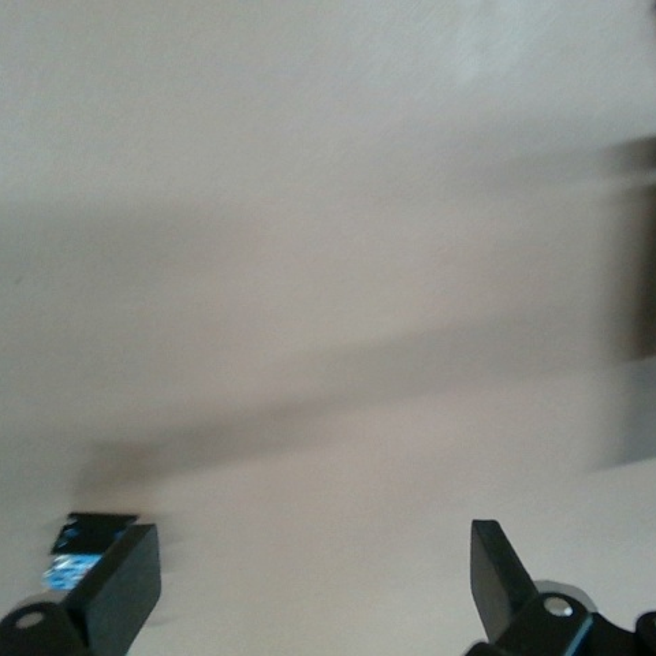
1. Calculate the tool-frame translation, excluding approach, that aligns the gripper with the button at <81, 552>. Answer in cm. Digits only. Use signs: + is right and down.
-11.2, 4.3
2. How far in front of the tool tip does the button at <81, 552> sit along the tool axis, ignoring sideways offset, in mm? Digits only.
70
